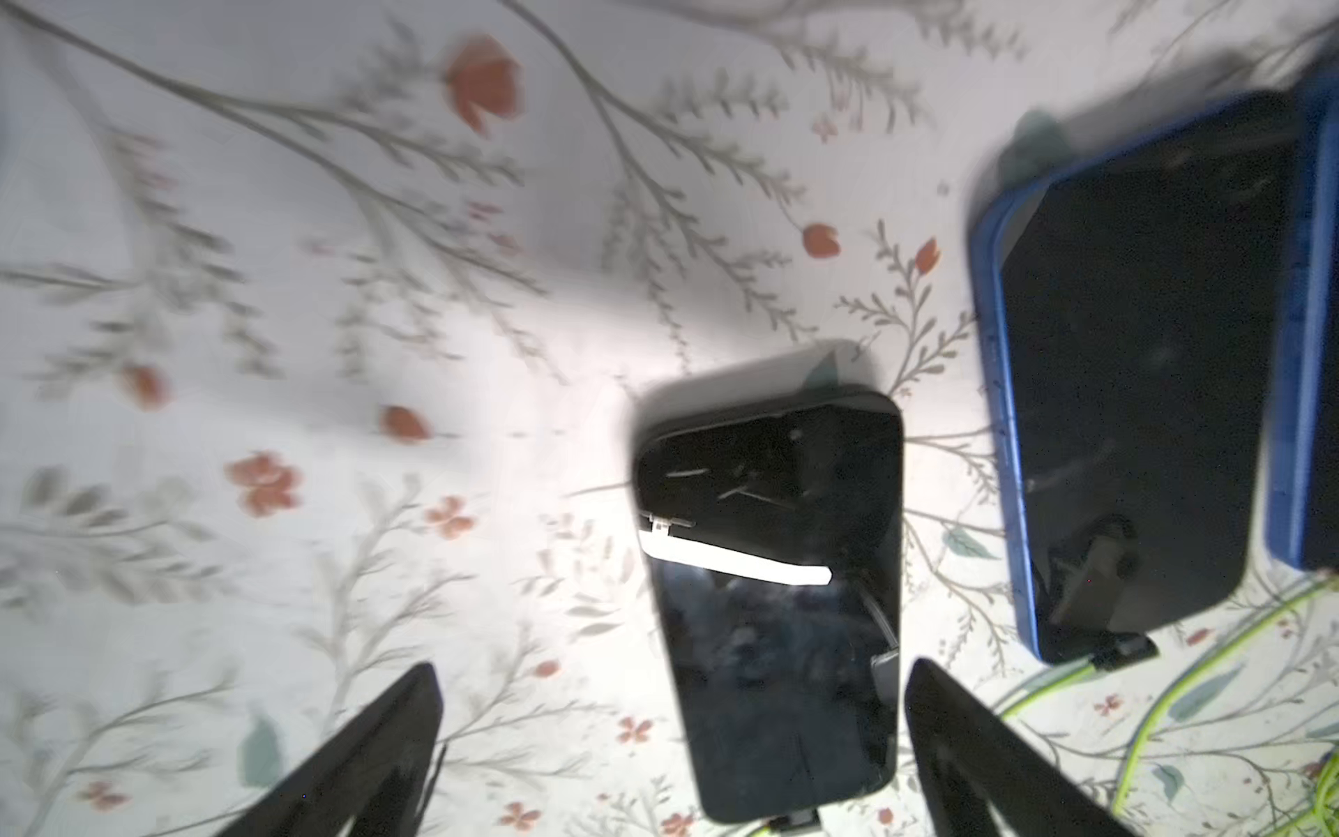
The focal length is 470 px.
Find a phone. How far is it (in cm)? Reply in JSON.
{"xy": [769, 486], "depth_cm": 12.4}
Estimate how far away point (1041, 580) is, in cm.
14.4
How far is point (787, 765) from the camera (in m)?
0.159
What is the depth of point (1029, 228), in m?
0.107
